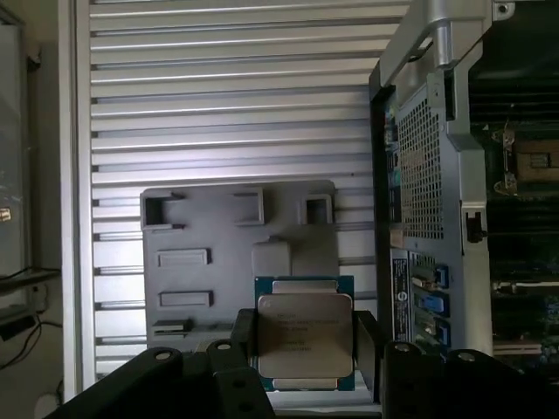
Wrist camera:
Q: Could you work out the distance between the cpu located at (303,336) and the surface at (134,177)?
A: 31.7 cm
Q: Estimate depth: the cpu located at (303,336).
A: 14.4 cm
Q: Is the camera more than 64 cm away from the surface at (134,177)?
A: No
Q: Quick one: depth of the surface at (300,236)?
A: 37.9 cm
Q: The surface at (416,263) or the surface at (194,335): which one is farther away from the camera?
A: The surface at (194,335)
